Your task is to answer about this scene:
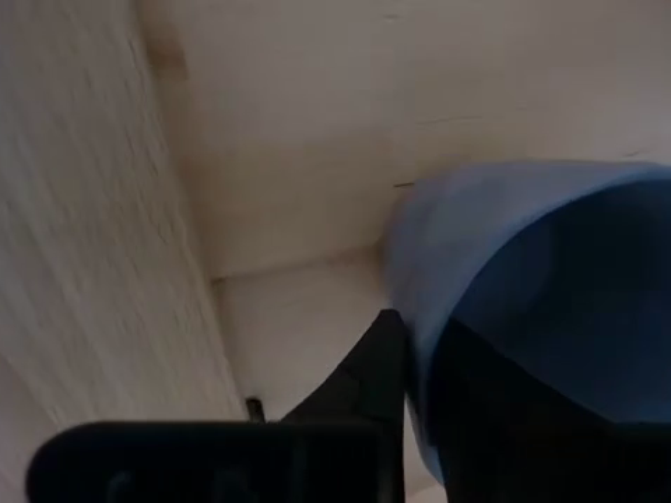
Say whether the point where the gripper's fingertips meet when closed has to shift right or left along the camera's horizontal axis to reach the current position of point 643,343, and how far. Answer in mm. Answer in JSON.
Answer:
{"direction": "right", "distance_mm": 74}

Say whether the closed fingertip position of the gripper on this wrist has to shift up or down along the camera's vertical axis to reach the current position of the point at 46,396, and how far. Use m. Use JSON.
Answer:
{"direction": "down", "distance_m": 0.019}

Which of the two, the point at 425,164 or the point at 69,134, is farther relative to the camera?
the point at 425,164

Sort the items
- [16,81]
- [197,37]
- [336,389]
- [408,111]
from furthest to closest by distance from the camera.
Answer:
[408,111] → [197,37] → [16,81] → [336,389]

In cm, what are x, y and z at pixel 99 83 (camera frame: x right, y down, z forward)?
(-5.4, -3.9, 10.9)

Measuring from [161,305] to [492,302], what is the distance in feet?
0.366

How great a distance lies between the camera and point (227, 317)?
180mm

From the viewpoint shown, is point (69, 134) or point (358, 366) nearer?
point (358, 366)

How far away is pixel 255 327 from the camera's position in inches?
7.27

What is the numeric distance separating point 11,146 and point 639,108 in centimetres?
23.9

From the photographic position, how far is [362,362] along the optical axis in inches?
2.97

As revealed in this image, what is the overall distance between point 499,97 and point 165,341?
153 millimetres

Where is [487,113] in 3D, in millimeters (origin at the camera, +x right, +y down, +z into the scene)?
(62, -56, 181)

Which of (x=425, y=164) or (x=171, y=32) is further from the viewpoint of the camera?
(x=425, y=164)

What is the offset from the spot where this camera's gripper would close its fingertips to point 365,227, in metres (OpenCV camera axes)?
(-0.007, -0.030, 0.075)

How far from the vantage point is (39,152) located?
11.0 centimetres

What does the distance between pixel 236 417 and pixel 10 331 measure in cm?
6.5

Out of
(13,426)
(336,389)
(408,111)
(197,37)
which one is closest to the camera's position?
(336,389)

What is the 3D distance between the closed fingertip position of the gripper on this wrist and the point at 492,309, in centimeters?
6.8

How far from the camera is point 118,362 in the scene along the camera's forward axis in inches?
5.10

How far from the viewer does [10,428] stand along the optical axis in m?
0.127

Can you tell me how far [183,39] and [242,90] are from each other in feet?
0.074

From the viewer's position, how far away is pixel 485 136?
0.185 metres

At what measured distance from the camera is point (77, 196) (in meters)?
0.114

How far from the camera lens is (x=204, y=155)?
0.523 feet

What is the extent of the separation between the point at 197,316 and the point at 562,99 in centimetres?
17.1

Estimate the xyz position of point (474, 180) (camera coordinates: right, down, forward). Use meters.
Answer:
(0.042, -0.021, 0.134)
